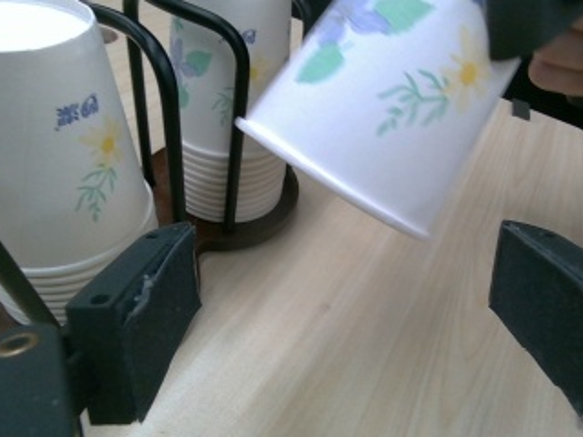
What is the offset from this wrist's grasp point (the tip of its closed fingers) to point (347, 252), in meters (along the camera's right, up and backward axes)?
(0.022, -0.015, -0.143)

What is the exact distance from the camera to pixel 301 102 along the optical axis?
0.103 m

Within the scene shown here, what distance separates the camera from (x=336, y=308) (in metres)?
0.222

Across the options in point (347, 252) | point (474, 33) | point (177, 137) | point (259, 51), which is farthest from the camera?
point (347, 252)

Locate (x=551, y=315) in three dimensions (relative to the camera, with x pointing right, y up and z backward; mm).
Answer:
(46, -17, -68)

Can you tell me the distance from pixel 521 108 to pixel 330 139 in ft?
1.544

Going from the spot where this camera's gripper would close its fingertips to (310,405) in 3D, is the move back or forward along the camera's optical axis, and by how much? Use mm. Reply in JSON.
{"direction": "forward", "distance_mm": 70}

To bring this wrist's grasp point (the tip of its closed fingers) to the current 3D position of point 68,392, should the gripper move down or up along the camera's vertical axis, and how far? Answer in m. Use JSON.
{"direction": "down", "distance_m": 0.017}

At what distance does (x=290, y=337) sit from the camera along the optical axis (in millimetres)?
205

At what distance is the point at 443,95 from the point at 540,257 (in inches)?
1.95

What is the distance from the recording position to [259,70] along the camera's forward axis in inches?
7.18

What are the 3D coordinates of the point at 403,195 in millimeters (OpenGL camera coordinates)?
(30, 6, -106)

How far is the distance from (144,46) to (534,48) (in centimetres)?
12.2

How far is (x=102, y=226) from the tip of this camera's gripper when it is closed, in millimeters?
93

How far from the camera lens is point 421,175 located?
0.347ft

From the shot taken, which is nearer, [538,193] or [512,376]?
[512,376]

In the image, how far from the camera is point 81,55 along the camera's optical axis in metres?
0.119

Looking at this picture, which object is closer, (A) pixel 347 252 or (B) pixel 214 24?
(B) pixel 214 24

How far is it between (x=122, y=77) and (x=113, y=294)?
35.3cm

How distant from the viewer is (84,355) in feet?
0.213

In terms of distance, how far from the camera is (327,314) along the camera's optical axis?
0.718 feet

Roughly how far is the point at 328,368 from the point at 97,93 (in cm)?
15.7

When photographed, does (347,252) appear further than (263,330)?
Yes

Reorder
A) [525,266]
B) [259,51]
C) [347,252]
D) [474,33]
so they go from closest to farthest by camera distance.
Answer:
[525,266] → [474,33] → [259,51] → [347,252]

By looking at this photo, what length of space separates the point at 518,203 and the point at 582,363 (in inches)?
12.03

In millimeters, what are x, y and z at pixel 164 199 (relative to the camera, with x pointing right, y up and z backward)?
(-78, 12, -247)

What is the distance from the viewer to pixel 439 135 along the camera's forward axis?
4.06 inches
